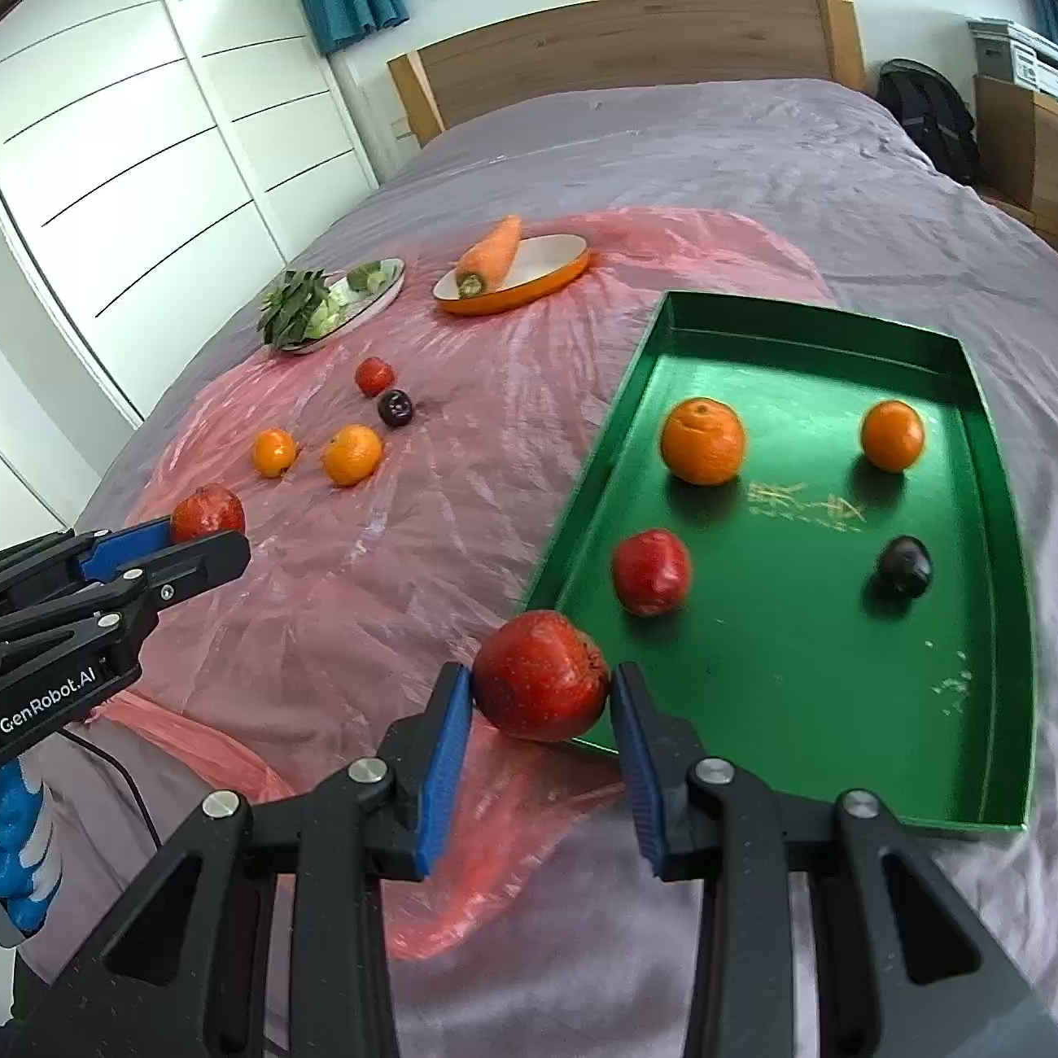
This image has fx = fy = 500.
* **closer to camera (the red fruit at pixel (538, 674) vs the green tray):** the red fruit
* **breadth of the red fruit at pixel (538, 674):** 3 cm
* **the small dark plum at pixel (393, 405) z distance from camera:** 36 cm
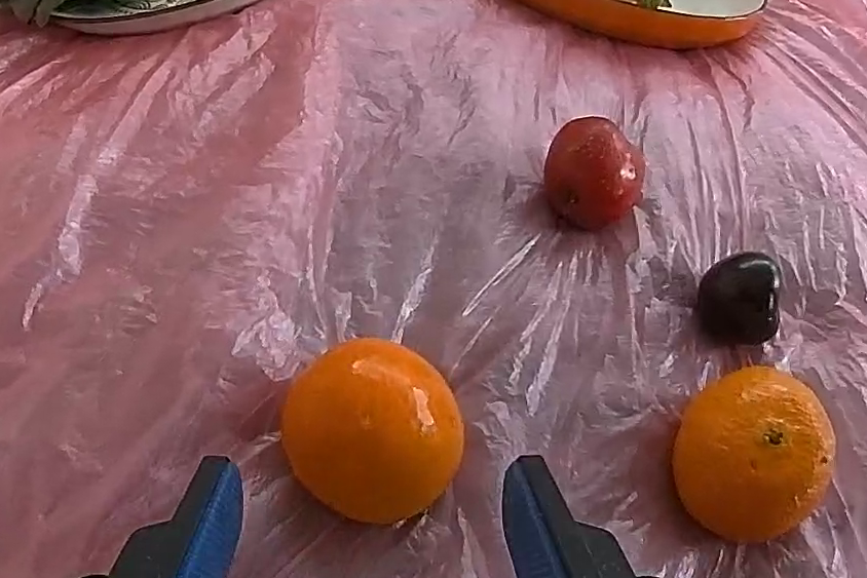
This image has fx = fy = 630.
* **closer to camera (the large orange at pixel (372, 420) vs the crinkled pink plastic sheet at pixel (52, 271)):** the large orange
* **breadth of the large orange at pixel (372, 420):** 4 cm
